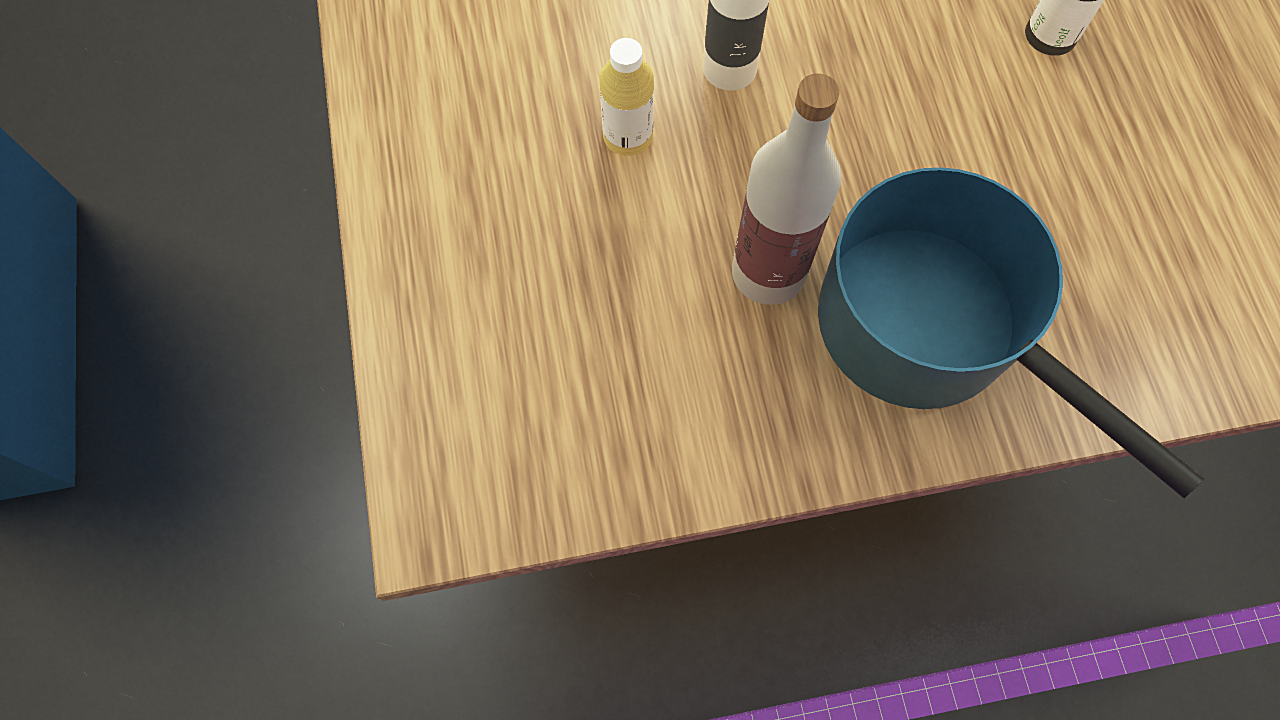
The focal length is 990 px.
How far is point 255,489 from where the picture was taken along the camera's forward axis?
1.565 m

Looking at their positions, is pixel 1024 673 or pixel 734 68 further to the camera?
pixel 734 68

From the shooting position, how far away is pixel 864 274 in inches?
39.32

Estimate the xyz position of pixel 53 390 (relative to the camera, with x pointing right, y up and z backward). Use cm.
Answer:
(-91.6, -4.8, -155.1)

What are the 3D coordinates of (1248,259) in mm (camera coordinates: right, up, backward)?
(618, 102, -1008)

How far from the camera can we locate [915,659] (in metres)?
1.473

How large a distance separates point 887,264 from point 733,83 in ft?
0.851

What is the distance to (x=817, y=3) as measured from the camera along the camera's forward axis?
1.122 meters

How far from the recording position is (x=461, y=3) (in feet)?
3.682

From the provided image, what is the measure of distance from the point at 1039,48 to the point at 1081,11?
0.230ft

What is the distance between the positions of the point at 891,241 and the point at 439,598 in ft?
2.916

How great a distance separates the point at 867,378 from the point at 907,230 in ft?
0.598

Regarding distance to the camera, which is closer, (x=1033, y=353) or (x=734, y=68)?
(x=1033, y=353)

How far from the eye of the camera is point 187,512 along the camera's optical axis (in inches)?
61.11

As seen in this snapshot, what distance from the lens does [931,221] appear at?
99.6 cm

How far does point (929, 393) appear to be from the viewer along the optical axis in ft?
2.975

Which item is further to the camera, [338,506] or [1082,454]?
[338,506]
